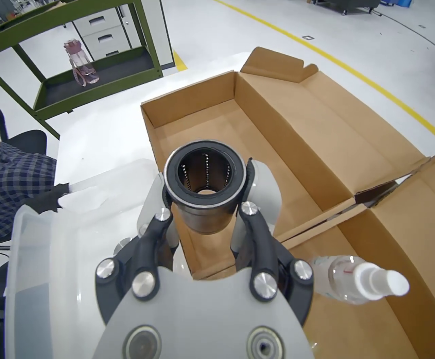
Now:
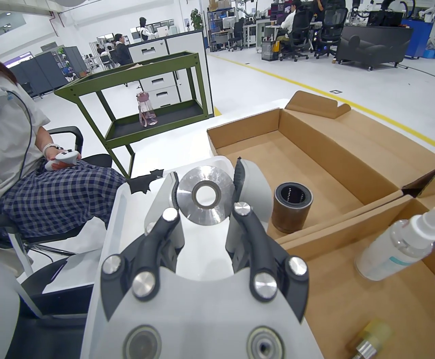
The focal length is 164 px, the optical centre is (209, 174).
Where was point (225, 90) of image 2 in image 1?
[186, 31]
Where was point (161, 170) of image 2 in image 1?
[66, 182]
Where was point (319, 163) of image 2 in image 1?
[274, 146]
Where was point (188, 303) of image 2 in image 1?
on the gripper
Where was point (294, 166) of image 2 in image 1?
[247, 149]
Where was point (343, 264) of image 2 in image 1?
hidden
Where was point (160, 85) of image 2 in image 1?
[101, 26]
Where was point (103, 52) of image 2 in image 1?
out of view
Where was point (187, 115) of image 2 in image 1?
[137, 69]
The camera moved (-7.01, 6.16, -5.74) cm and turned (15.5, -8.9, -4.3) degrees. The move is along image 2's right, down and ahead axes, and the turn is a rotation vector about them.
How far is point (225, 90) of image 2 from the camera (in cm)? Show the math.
In image 1: (186, 31)
Lens distortion: too large to triangulate
Depth by eye ≈ 267.7 cm
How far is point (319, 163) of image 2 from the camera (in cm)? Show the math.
In image 1: (274, 146)
Lens distortion: too large to triangulate
Depth by eye ≈ 33.6 cm
